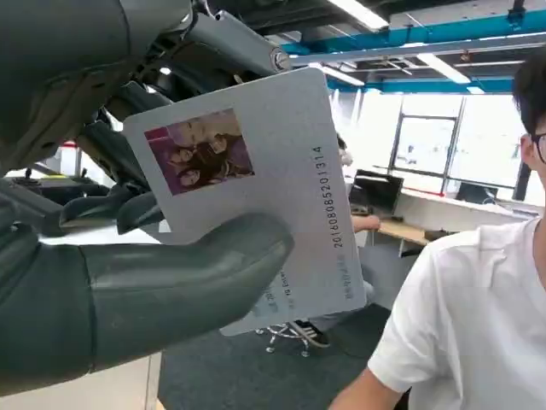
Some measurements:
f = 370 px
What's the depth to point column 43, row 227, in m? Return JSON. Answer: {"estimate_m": 0.480}
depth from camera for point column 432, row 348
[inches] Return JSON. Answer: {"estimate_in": 21.1}
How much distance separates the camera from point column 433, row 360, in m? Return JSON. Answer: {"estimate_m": 0.536}
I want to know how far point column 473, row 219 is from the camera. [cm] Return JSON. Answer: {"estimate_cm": 291.4}
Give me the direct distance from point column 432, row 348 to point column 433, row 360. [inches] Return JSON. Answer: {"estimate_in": 0.7}
